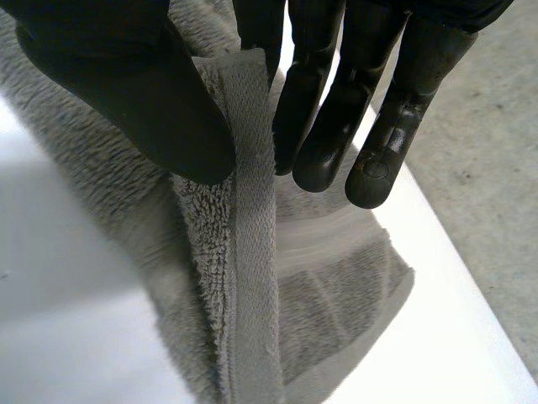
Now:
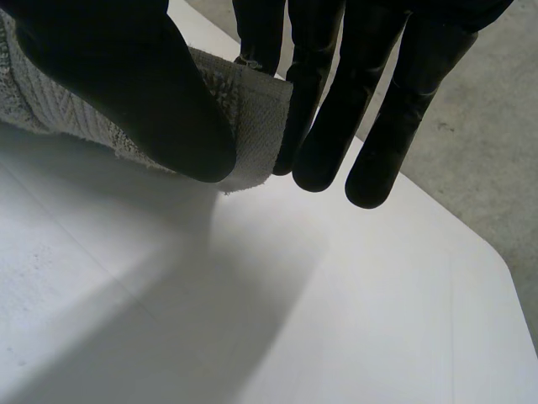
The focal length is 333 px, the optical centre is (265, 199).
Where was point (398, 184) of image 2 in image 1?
[487, 321]
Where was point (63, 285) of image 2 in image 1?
out of view
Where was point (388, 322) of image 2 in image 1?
out of view
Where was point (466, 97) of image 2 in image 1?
out of view
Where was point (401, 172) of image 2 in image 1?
[486, 301]
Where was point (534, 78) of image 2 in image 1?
out of view
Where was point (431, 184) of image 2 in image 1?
[515, 328]
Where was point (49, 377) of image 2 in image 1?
out of view
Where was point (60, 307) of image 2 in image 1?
out of view
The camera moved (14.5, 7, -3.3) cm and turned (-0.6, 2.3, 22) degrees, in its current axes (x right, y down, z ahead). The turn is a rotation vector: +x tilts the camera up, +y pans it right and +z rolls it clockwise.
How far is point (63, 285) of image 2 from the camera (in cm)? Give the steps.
In image 1: out of view, so can't triangulate
Depth by eye ~ 16.5 cm
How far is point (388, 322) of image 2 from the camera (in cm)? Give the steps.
In image 1: out of view, so can't triangulate
Depth by eye ~ 27.4 cm
